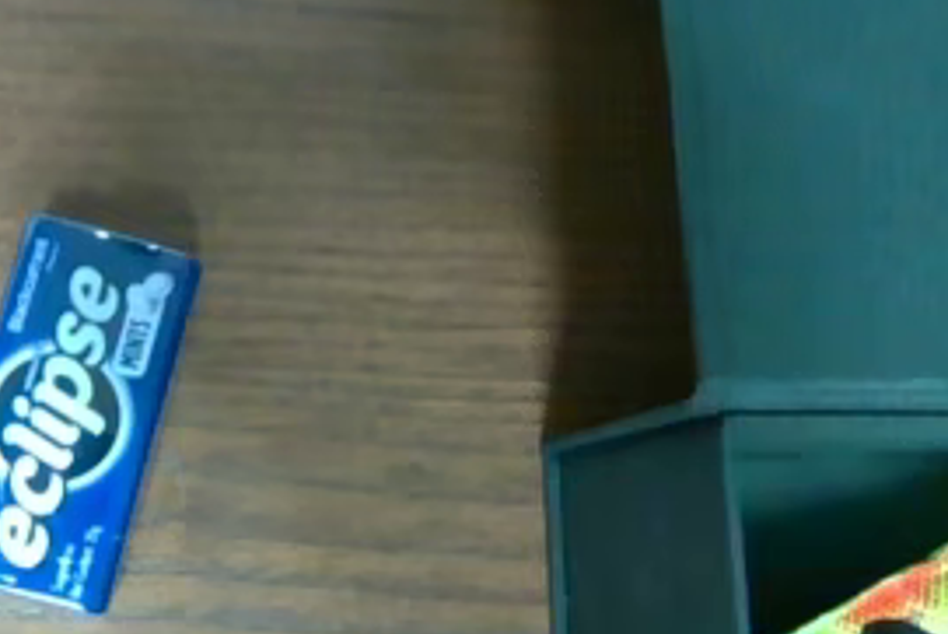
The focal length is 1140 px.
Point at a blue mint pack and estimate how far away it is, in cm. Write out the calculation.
Location: (75, 373)
Edge pixels: (11, 590), (111, 237)
Size in pixels = √((111 − 11)² + (590 − 237)²) = 367 px
Real size ≈ 7.5 cm
Depth = focal length × real size / size in pixels = 1140 × 7.5 / 367 = 23.3 cm
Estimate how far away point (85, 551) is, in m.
0.230
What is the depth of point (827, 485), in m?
0.273
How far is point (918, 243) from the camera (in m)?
0.203
